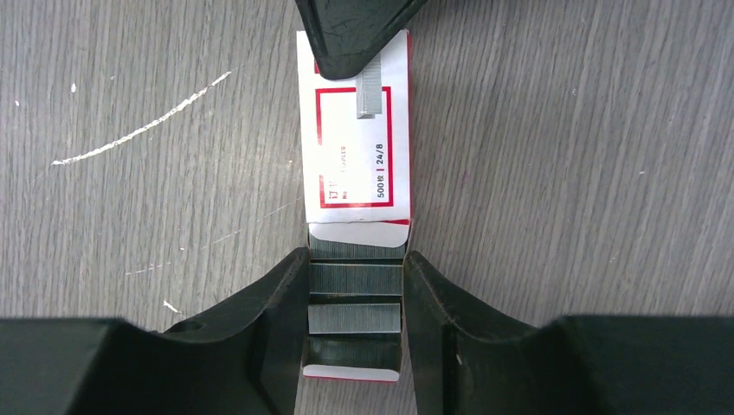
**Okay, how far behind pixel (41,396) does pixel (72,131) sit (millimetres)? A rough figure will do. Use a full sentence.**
The additional distance from the camera to pixel (72,131), beyond pixel (41,396), is 116 mm.

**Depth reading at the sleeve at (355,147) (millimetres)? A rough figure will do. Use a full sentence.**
The distance between the lens and the sleeve at (355,147) is 133 mm.

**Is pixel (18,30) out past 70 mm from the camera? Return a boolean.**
true

